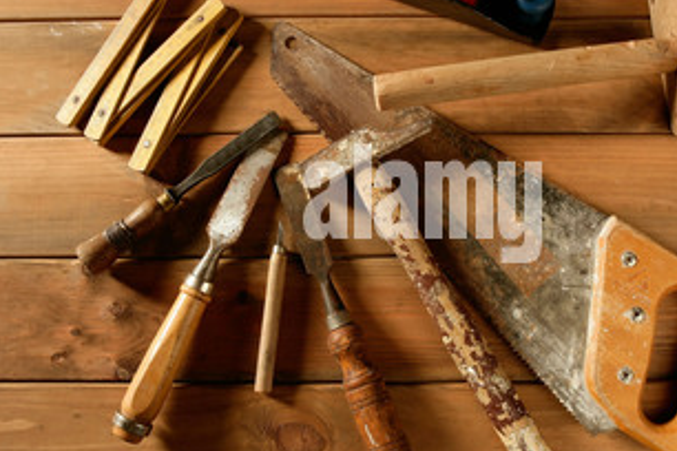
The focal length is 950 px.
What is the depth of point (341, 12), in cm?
79.0
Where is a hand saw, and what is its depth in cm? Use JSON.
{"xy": [563, 281], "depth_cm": 74.9}
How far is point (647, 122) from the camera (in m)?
0.780
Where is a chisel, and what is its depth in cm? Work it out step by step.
Position in the image: (193, 297)
Edge pixels: (125, 438), (279, 131)
Span in the image = √((279 - 125)² + (438 - 131)²) = 343 px
Physical span ≈ 26.3 cm
Distance = focal length · physical span / span in the image = 950 · 26.3 / 343 = 72.8 cm
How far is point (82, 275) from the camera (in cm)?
77.5
